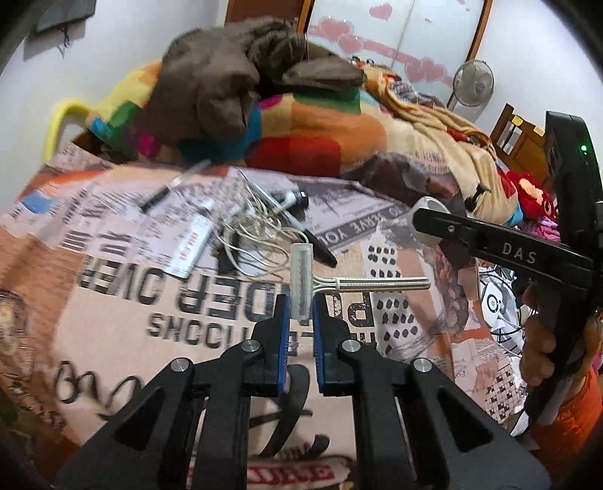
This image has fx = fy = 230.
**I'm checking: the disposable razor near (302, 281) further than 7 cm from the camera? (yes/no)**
yes

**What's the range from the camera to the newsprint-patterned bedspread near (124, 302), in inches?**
6.7

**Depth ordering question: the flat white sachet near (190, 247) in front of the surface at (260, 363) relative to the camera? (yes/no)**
no

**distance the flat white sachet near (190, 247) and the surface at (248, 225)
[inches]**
2.7

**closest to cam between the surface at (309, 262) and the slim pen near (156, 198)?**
surface at (309, 262)

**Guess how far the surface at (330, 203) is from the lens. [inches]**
12.3

